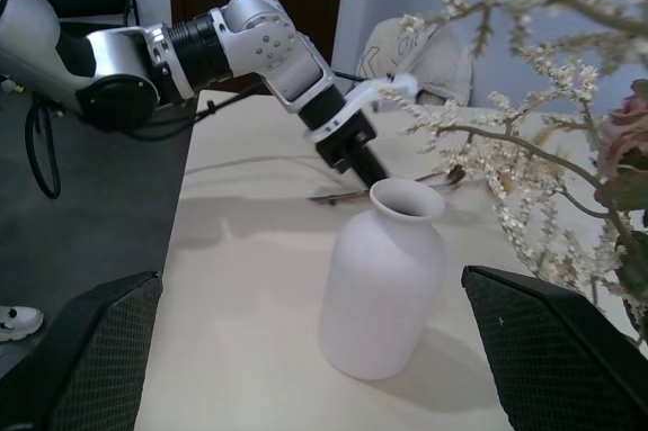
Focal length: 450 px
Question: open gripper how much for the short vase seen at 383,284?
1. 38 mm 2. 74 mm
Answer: 2

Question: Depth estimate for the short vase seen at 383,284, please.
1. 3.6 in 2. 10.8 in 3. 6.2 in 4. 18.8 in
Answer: 2

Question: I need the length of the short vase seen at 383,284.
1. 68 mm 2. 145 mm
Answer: 2

